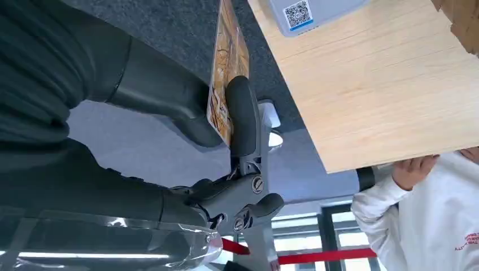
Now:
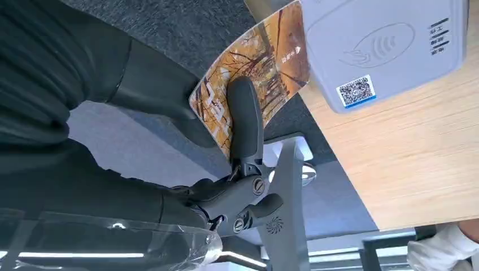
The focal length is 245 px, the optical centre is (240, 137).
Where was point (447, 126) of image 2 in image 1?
[374, 64]
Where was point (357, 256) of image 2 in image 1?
[315, 220]
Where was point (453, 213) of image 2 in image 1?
[383, 154]
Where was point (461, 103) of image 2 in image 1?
[382, 42]
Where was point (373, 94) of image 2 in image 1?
[310, 17]
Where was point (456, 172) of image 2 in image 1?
[383, 111]
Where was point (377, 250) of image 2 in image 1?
[332, 215]
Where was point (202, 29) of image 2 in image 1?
out of view
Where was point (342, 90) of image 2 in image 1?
[287, 11]
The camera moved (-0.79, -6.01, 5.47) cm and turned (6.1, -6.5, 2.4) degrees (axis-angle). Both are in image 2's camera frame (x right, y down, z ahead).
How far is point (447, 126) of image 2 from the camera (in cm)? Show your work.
In image 1: (374, 64)
Lens distortion: small
Corrected for the turn = (374, 64) rotated by (-6.1, 6.5, -2.4) degrees = (405, 81)
Shift in y = 81 - 126 = -45 px
Pixels from centre = 81 - 137 = -56 px
Depth = (focal length * move down - pixels from centre * move ahead) / shift = (245 * (-6.01) - (-56) * 5.47) / (-45) = (-1472.45 - (-306.32)) / (-45) = -1166.13 / (-45) = 25.9 cm
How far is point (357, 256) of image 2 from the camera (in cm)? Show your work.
In image 1: (315, 220)
Lens distortion: small
Corrected for the turn = (315, 220) rotated by (-6.1, 6.5, -2.4) degrees = (355, 251)
Shift in y = 251 - 256 = -5 px, too small to triangulate
Depth by eye ≈ 336.7 cm
